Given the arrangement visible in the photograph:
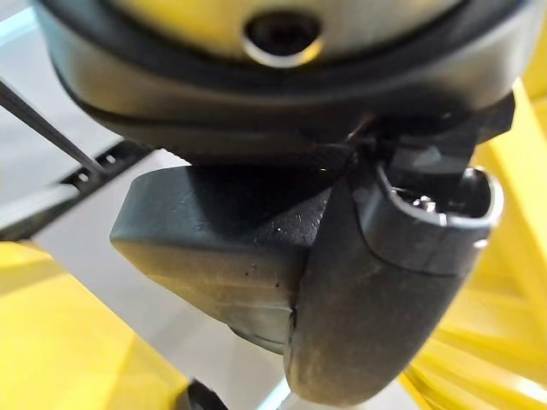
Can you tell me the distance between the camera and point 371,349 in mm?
74

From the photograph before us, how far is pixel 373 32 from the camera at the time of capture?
0.149 feet

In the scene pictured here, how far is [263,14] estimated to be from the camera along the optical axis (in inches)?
1.64

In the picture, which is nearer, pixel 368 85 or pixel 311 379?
pixel 368 85

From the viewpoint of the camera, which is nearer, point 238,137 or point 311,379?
point 238,137

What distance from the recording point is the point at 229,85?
50 mm

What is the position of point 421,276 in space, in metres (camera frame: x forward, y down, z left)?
(0.061, 0.015, -0.032)

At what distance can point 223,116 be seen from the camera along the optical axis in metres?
0.056

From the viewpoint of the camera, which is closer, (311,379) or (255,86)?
(255,86)

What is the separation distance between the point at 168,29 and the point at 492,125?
6.9cm

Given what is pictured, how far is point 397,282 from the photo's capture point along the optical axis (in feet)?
0.206

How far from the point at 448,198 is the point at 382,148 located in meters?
0.020

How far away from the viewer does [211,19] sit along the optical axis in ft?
0.141

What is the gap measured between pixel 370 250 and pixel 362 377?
0.151 feet

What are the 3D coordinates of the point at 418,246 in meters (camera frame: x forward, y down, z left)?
(0.058, 0.007, -0.030)

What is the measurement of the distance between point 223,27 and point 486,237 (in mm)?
68

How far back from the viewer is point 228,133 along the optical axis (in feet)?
0.197

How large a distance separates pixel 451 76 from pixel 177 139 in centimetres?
6.0

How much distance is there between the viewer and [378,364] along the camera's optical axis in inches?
2.99

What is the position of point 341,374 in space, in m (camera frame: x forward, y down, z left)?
(0.081, 0.050, -0.017)
